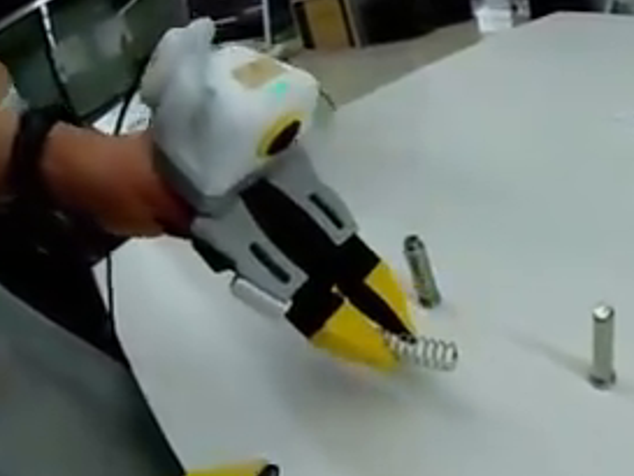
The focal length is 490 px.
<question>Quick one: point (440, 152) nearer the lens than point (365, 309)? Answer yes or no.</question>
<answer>no</answer>
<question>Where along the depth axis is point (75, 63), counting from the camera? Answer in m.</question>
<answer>It's 5.689 meters away.</answer>
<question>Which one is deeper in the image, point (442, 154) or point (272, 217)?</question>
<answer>Point (442, 154) is the farther one.</answer>
